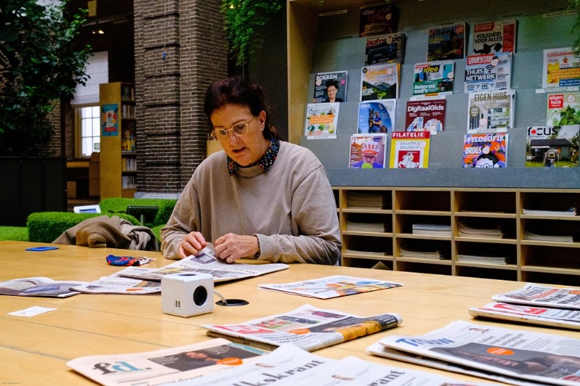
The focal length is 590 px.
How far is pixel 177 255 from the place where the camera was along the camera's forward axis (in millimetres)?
2250

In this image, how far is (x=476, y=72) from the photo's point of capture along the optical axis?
4379mm

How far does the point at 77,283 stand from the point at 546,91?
3502mm

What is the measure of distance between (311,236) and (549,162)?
7.95 feet

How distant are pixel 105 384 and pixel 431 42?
4.28 metres

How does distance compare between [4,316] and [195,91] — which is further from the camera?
[195,91]

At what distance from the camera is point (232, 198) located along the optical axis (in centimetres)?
239

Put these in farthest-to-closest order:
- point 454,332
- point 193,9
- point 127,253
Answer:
point 193,9 → point 127,253 → point 454,332

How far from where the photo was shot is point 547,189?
368 cm

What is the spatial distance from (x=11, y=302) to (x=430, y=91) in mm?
3698

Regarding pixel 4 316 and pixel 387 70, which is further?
pixel 387 70

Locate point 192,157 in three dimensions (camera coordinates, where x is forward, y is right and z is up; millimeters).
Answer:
(8320, -1376, 509)

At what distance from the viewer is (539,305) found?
134 centimetres

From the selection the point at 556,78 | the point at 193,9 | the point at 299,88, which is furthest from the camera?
the point at 193,9

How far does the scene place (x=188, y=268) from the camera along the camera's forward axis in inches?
74.5

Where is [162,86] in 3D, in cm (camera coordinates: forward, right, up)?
(848, -184, 154)

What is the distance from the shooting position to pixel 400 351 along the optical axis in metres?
1.00

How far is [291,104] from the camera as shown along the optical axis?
195 inches

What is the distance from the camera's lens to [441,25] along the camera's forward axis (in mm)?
4633

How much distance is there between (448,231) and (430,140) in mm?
730

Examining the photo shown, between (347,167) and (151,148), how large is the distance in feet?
15.3

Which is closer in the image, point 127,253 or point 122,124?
point 127,253

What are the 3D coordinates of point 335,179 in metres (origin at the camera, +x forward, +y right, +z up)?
(4.55, 0.35, 0.11)
